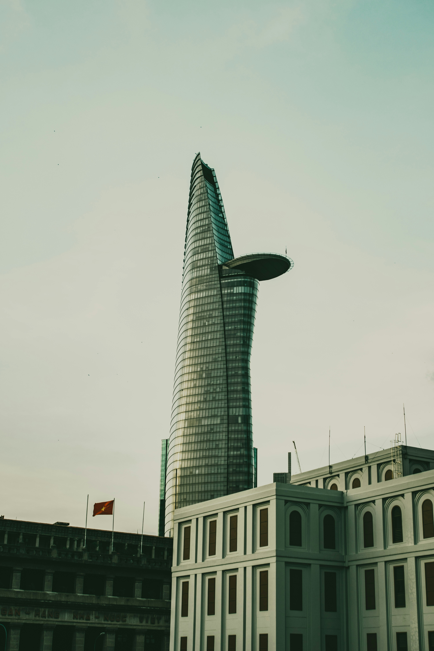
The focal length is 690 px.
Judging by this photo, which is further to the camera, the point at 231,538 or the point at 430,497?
the point at 231,538

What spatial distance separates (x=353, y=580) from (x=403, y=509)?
10494mm

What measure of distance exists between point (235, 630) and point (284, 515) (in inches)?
524

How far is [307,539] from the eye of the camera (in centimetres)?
7369

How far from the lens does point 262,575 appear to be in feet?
237

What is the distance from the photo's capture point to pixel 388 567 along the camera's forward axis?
69.4 metres

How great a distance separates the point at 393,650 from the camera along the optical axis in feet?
217

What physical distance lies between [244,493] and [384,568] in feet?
55.6

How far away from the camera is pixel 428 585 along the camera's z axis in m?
64.0

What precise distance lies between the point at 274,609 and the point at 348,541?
39.3 feet

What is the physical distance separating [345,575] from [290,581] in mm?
7314

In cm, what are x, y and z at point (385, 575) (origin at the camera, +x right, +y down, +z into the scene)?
(1685, 2500, 6925)

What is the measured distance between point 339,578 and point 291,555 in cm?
710

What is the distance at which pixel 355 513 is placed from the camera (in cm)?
7544

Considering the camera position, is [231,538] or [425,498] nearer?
[425,498]

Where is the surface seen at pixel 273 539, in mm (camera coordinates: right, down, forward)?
(5846, 22105, 71562)

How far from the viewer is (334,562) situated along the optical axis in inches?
2926

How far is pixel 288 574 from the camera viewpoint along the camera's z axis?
7106cm

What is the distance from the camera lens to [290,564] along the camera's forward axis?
71562 millimetres

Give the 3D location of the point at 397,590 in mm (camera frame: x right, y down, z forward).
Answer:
(17621, 25917, 67562)
